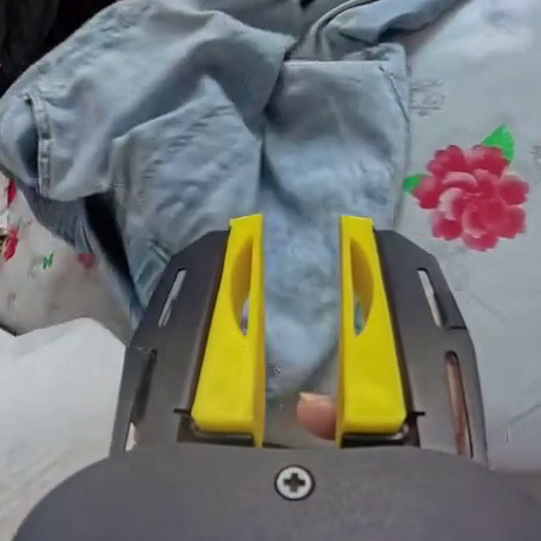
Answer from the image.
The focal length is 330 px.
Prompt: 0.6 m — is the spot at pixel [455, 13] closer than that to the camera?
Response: yes

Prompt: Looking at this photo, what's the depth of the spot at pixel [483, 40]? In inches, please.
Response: It's 10.7 in away.

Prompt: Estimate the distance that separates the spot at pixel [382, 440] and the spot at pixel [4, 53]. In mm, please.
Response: Straight line: 1182 mm.

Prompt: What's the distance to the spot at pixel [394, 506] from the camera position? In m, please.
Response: 0.044 m.

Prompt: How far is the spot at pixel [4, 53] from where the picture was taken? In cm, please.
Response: About 64.2 cm.

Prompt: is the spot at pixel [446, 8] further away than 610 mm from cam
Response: no

